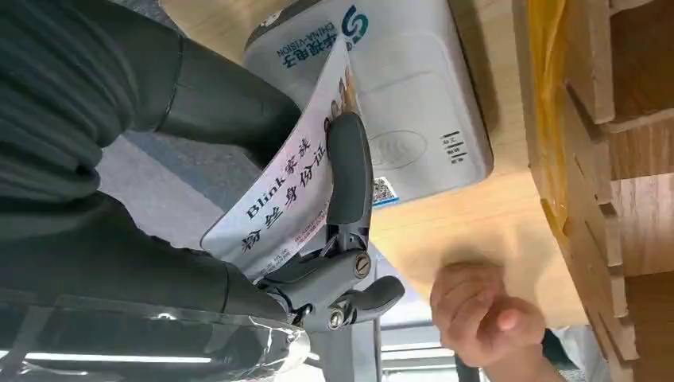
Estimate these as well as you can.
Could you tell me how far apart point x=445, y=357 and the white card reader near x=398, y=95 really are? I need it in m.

Between point x=445, y=357 and the white card reader near x=398, y=95, the distance is 3.77 m.

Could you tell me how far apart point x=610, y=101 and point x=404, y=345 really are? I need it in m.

Between point x=610, y=101 and point x=404, y=345, the distance is 3.52 m.

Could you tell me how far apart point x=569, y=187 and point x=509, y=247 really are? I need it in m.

Between point x=569, y=187 and point x=509, y=247, the distance is 0.21 m.

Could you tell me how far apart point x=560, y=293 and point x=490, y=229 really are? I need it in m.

Between point x=560, y=293 and point x=490, y=229, the distance is 0.20 m.

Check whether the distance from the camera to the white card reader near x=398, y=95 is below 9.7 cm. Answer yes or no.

No.

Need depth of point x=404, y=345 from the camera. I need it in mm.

The distance from the camera to point x=404, y=345 is 3236 mm.

